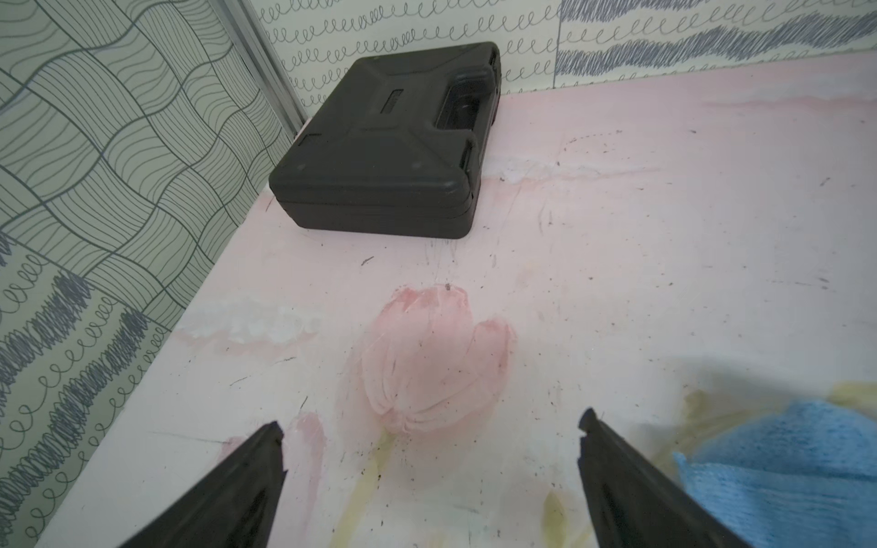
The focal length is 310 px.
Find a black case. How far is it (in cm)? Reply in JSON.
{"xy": [379, 143], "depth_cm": 27.0}
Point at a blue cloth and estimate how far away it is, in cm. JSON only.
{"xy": [784, 474], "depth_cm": 12.4}
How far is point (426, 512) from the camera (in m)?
0.17
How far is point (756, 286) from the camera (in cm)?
20.3
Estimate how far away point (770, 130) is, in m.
0.28
